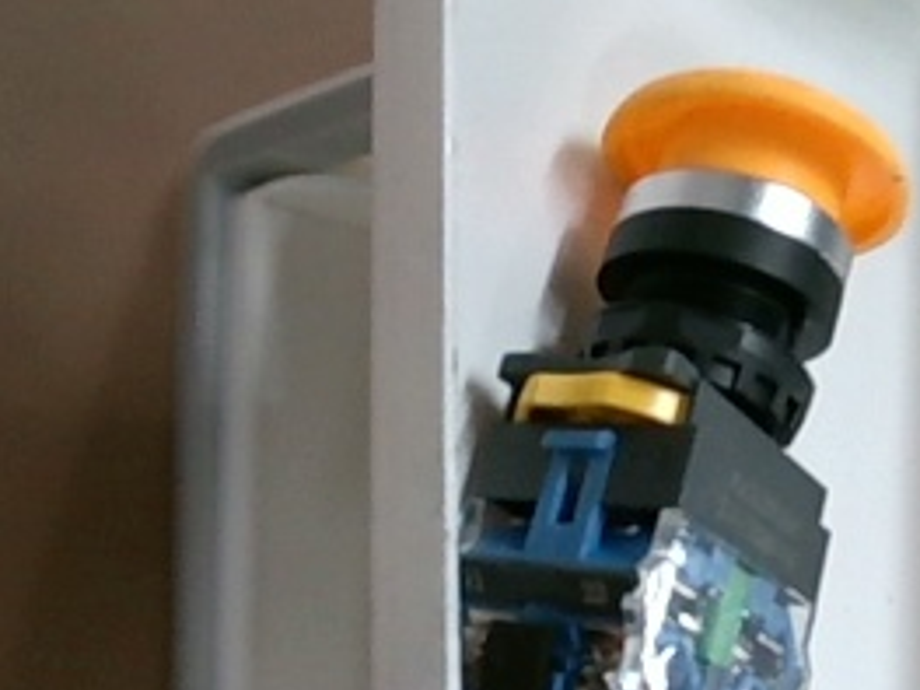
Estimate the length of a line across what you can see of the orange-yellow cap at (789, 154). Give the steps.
True size ≈ 4.3 cm
Opposite edges: (619, 106), (909, 188)
Size in pixels = √((909 − 619)² + (188 − 106)²) = 301 px
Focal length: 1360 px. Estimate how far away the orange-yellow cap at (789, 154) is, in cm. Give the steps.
Depth = focal length × true size / size in pixels = 1360 × 4.3 / 301 = 19.4 cm
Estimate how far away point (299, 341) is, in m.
0.381
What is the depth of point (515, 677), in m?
0.168
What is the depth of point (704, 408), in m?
0.173
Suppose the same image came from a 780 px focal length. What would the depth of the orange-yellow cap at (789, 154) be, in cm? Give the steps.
Depth = focal length × true size / size in pixels = 780 × 4.3 / 301 = 11.1 cm
